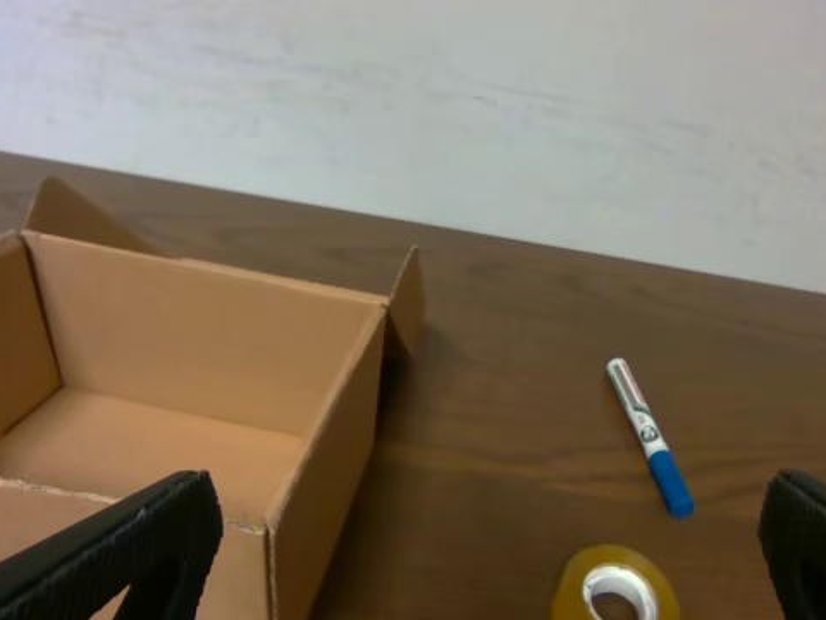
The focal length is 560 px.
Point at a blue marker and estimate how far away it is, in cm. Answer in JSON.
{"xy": [661, 462], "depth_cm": 33.7}
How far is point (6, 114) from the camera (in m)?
0.583
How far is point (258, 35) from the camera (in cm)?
53.2
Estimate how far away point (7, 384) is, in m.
0.286
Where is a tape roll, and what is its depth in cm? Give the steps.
Position in the image: (608, 569)
Endpoints: (560, 582), (668, 582)
Size in pixels = 668 - 560 = 108 px
Physical size ≈ 5.1 cm
Depth = focal length × physical size / size in pixels = 560 × 5.1 / 108 = 26.4 cm
